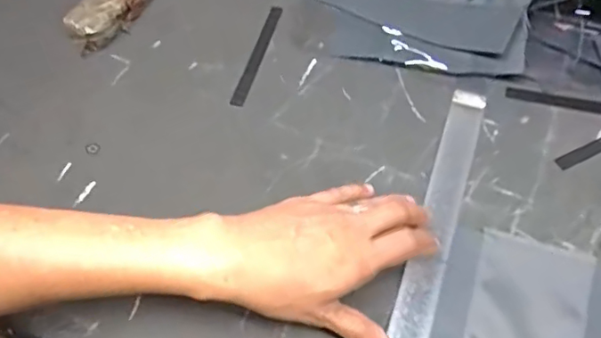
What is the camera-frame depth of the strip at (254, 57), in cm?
54.5
